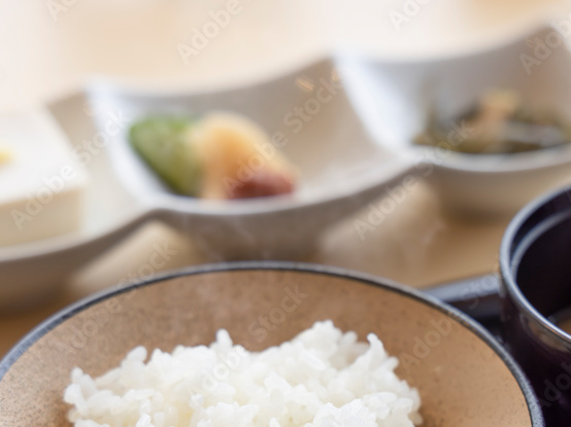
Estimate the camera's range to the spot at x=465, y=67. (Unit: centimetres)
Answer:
48.0 centimeters
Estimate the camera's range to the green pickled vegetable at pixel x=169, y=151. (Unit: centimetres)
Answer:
43.4 centimeters
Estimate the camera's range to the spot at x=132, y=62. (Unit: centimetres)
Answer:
54.0 centimeters
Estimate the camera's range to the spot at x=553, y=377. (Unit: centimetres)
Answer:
30.1 centimeters
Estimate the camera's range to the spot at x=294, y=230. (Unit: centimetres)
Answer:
39.9 centimeters
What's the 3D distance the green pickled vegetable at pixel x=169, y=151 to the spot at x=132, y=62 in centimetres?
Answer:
12.0 centimeters
